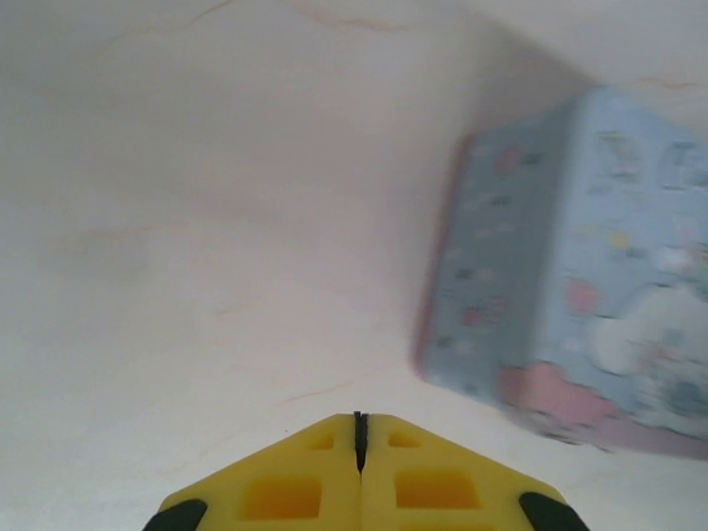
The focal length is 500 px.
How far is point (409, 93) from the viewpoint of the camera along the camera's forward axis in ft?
0.760

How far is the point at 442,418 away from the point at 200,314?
0.125 m

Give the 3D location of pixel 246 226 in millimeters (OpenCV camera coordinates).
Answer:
(-43, -15, 199)

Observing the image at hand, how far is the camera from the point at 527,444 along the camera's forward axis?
0.266m

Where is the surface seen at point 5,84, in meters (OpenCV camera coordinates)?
(-0.115, -0.060, 0.163)

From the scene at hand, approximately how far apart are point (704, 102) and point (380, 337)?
0.288 metres

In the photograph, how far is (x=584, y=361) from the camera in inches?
6.98

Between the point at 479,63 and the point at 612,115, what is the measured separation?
88mm

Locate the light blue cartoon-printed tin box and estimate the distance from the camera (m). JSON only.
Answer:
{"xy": [610, 282], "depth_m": 0.183}

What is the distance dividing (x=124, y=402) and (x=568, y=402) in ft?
0.514

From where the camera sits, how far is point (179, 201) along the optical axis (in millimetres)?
188

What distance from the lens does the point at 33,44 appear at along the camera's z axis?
0.166 m

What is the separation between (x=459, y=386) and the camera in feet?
0.671

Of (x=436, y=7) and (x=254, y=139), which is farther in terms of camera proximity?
(x=436, y=7)

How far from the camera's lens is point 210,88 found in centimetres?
19.2

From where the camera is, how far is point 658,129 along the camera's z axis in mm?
193

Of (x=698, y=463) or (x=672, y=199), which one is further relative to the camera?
(x=698, y=463)

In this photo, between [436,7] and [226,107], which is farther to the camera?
[436,7]
